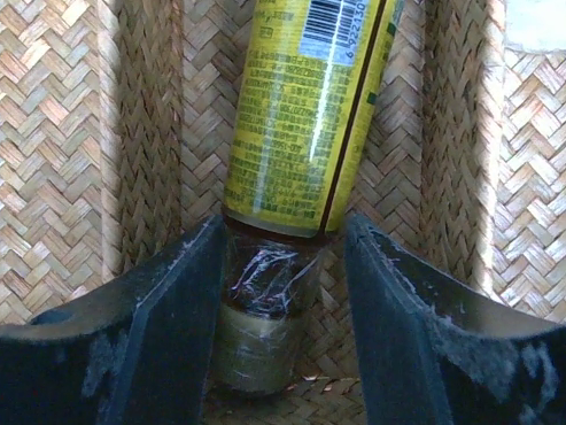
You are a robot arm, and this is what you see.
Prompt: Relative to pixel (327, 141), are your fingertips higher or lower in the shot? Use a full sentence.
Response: The fingertips are lower in the shot.

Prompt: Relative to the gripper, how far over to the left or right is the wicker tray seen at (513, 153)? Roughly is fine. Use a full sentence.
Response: The sideways correction needed to align the end effector with the wicker tray is 3 in to the right.

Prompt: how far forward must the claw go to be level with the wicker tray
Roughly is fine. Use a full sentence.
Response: The axial distance from the jaws to the wicker tray is 1 in.

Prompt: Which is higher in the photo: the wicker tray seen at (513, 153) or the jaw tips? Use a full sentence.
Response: The wicker tray seen at (513, 153) is higher in the photo.

